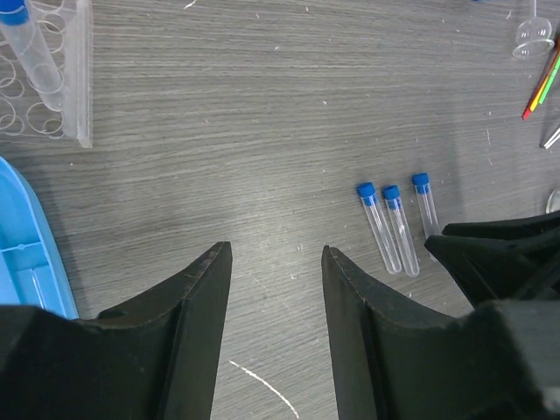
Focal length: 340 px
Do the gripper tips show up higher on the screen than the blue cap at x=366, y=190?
No.

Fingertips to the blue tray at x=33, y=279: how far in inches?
Approximately 5.2 in.

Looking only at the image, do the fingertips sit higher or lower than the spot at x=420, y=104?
In the image, the fingertips appear lower than the spot at x=420, y=104.

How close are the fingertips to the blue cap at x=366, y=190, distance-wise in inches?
Around 5.9 in, I'd say.

